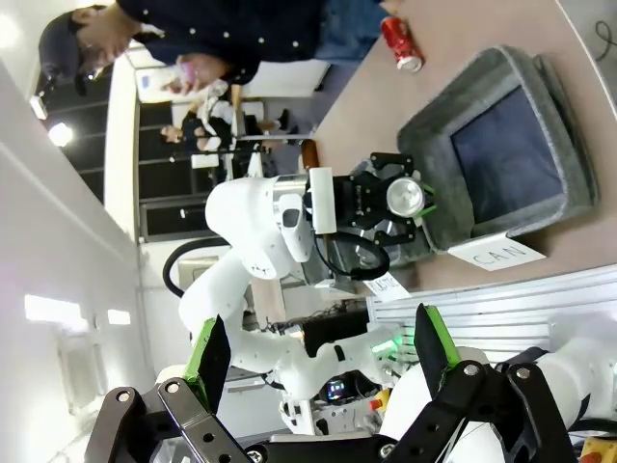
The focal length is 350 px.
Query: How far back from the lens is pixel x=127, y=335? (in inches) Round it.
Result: roughly 172 inches
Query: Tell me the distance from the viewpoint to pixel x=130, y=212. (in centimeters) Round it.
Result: roughly 573 centimeters
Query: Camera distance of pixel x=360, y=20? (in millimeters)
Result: roughly 834 millimeters
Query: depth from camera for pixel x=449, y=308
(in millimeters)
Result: roughly 855 millimeters
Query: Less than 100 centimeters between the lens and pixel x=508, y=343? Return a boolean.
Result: true
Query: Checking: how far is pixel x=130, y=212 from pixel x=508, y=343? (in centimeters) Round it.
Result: roughly 627 centimeters
